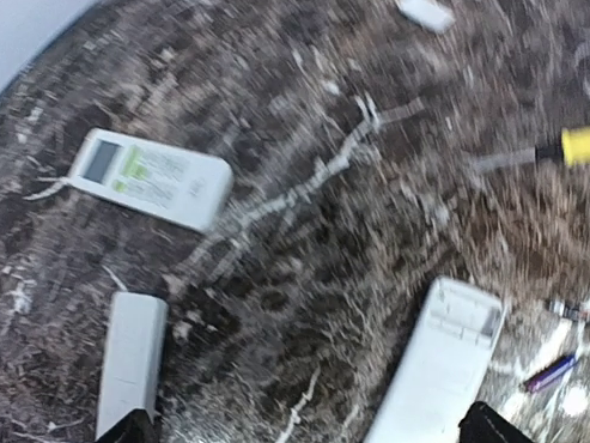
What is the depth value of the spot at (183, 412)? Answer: Approximately 257 mm
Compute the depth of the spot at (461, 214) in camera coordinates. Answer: Approximately 279 mm
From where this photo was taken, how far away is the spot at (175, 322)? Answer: Approximately 278 mm
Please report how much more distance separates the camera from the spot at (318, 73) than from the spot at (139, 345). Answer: Approximately 78 mm
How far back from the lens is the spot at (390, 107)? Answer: Approximately 313 mm
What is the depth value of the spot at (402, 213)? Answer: Approximately 284 mm
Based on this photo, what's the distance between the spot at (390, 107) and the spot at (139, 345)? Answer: Approximately 258 mm
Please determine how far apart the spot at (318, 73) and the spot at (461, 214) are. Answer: Approximately 165 mm
